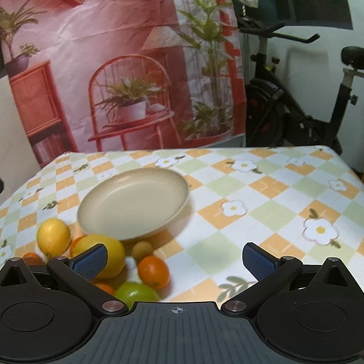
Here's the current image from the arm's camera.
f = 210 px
the green fruit at [135, 294] z-depth (mm) ... 172
direct distance the small brown fruit at [142, 250]–the empty beige plate at [134, 204] (mm) ... 126
farther item, the larger yellow fruit at [115, 256] vs pixel [170, 97] ... pixel [170, 97]
closer to viewer the empty beige plate at [134, 204] vs the small brown fruit at [142, 250] ... small brown fruit
measured depth of the checkered flower tablecloth at [269, 201] (mm) ... 317
viewer distance to pixel [117, 52] (mm) ... 803
pixel [287, 94] range from camera (mm) ... 1048
camera range gap pixel [253, 44] over the lemon at [54, 237] (mm) ... 871
